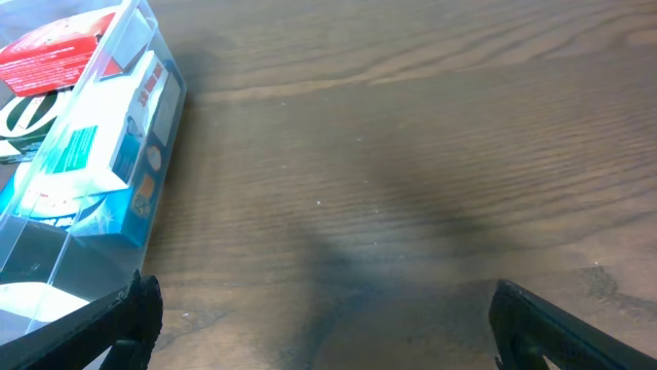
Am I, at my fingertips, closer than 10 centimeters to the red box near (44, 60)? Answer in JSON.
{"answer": false}
